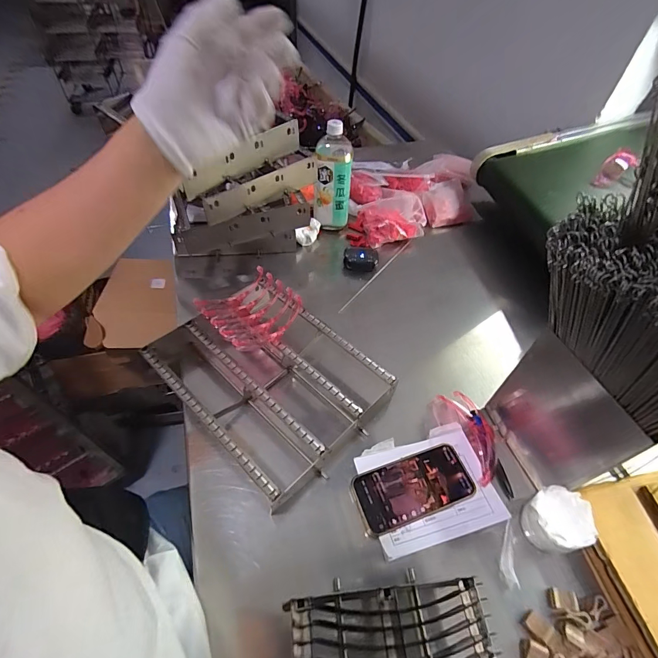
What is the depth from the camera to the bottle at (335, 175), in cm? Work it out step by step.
Edges: (334, 119), (332, 231)
Physical size across the line of sight ≈ 24.4 cm
Apparent size = √((334 - 332)² + (231 - 119)²) = 112 px
Focal length ≈ 360 px
Distance from the camera = focal length × physical size / apparent size = 360 × 24.4 / 112 = 78.4 cm
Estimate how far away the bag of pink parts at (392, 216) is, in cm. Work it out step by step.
Edges: (347, 236), (425, 215)
Physical size across the line of sight ≈ 19.2 cm
Apparent size = √((425 - 347)² + (236 - 215)²) = 81 px
Distance from the camera = focal length × physical size / apparent size = 360 × 19.2 / 81 = 85.3 cm
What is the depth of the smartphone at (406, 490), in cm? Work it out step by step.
Edges: (360, 509), (463, 465)
Physical size across the line of sight ≈ 15.0 cm
Apparent size = √((463 - 360)² + (509 - 465)²) = 112 px
Distance from the camera = focal length × physical size / apparent size = 360 × 15.0 / 112 = 48.2 cm
